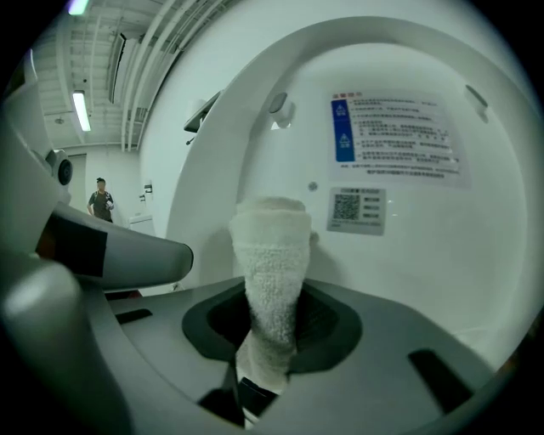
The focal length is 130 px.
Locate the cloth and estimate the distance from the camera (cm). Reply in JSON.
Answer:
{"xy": [269, 255], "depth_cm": 6.6}

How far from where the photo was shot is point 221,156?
12.9 cm

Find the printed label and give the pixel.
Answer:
(392,135)

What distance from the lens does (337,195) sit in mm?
107

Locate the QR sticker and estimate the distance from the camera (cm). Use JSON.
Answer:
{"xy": [356, 209], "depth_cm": 9.9}

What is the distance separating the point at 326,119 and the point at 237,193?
131 mm

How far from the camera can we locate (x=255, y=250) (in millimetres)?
68

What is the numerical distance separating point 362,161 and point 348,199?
0.037 metres

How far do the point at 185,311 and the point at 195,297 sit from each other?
1.4 centimetres

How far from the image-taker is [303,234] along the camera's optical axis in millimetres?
72

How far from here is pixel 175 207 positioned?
10.0cm

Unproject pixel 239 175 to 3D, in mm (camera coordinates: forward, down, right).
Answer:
(151, -49, -43)

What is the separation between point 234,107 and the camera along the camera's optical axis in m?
0.120

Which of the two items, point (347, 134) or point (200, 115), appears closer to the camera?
point (347, 134)

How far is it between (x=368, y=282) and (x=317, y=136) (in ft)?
0.483

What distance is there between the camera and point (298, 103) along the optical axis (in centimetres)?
12.4

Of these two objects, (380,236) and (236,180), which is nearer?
(380,236)

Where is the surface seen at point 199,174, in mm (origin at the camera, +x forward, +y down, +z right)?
(114, -41, -74)

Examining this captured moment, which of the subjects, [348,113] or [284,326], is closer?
[284,326]

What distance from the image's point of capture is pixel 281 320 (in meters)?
0.065
